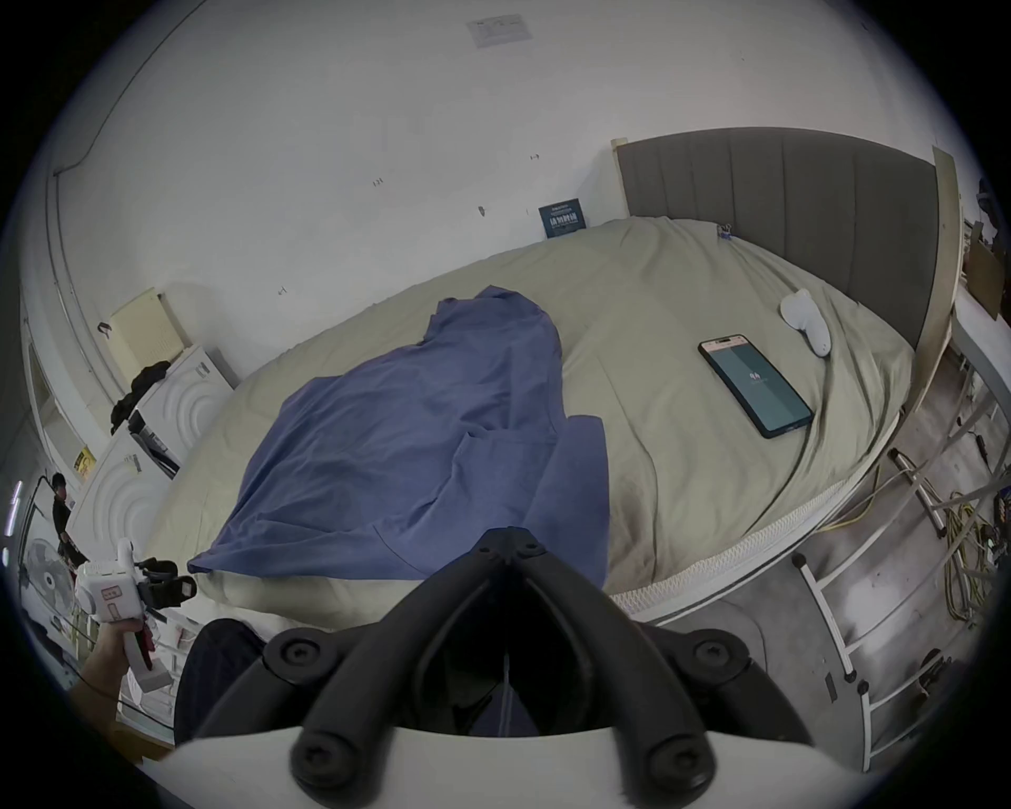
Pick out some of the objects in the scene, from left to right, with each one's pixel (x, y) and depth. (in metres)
- blue cloth: [395, 466]; 0.347 m
- dark blue box: [561, 218]; 1.087 m
- black smartphone: [752, 410]; 0.245 m

